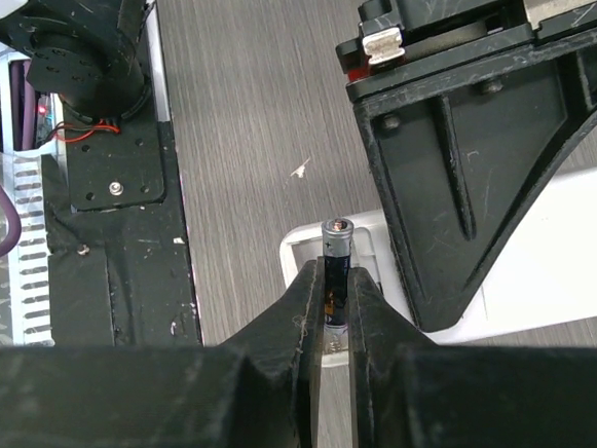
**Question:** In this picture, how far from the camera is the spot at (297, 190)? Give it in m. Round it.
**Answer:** About 0.38 meters

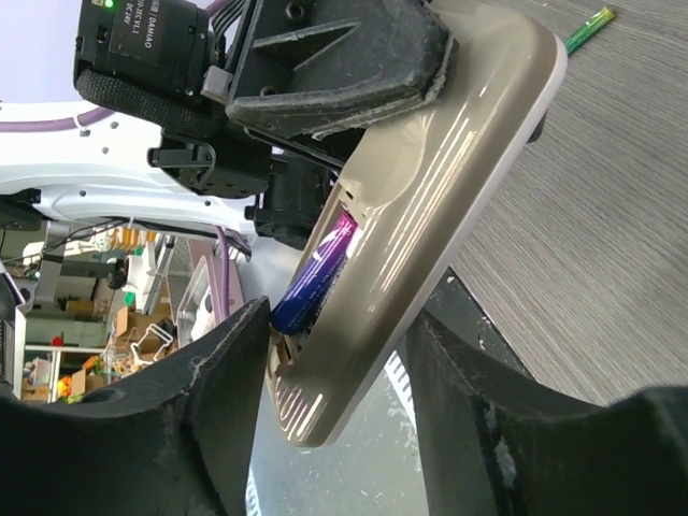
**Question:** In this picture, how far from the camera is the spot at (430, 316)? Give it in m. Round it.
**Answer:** About 0.13 meters

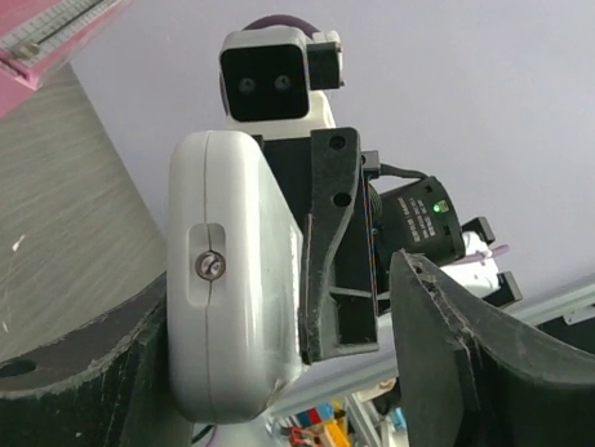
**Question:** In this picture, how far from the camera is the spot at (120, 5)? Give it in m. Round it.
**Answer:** About 0.51 meters

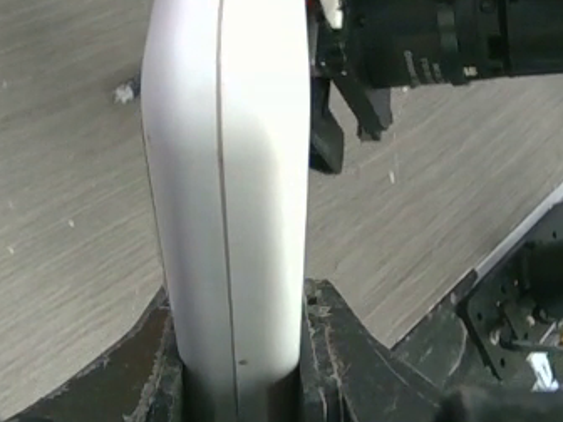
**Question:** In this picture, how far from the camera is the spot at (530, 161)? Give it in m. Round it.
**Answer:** About 0.66 meters

